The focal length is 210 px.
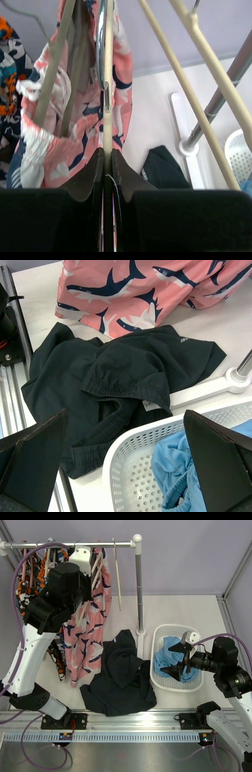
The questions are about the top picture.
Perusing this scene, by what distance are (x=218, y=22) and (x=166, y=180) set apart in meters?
0.489

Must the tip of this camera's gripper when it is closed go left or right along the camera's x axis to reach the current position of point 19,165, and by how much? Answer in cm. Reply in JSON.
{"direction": "left", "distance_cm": 7.0}

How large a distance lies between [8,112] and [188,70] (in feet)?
2.073

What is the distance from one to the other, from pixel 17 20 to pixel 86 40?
34.0 centimetres

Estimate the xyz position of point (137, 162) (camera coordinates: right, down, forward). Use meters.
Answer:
(0.034, 0.108, 0.609)

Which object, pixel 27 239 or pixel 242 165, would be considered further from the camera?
pixel 242 165

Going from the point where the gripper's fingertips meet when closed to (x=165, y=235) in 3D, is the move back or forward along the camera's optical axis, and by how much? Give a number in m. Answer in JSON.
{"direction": "back", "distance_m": 0.113}

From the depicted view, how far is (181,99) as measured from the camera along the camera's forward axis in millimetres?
667

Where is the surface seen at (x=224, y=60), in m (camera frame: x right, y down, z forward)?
(0.354, -0.234, 0.756)

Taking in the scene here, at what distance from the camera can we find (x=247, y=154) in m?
0.604

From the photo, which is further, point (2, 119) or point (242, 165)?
point (242, 165)

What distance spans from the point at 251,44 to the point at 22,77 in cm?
36.7

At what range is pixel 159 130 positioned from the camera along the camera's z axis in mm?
648

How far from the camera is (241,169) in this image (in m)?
0.587

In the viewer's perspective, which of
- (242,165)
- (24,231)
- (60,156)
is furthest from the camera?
(242,165)

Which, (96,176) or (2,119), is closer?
(96,176)

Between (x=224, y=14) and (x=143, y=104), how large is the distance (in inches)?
13.58

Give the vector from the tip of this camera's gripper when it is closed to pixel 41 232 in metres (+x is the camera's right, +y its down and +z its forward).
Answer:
(-0.002, -0.002, -0.115)

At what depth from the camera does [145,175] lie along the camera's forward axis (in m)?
0.094

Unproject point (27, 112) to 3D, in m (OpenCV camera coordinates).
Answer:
(-0.081, -0.012, 0.163)

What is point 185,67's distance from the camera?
0.747 m

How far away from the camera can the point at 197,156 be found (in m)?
0.609

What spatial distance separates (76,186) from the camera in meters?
0.079

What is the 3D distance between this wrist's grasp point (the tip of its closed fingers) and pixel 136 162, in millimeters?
470

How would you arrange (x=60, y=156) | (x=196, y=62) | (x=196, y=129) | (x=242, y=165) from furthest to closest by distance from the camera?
(x=196, y=62) → (x=242, y=165) → (x=196, y=129) → (x=60, y=156)

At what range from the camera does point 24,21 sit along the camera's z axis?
48.6 centimetres

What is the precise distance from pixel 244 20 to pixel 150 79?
12.78 inches
